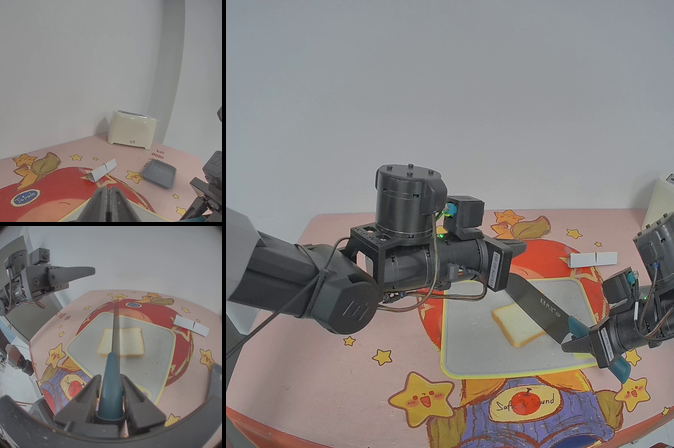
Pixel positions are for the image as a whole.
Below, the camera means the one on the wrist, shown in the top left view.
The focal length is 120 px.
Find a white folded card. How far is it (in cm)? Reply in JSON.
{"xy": [102, 170], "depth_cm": 32.7}
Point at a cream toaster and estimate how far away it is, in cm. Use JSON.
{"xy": [132, 129], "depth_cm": 56.6}
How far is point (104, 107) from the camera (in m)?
0.668
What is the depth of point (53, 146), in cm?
44.4
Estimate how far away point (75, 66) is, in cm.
42.4
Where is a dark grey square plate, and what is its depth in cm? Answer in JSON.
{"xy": [158, 173], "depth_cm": 38.1}
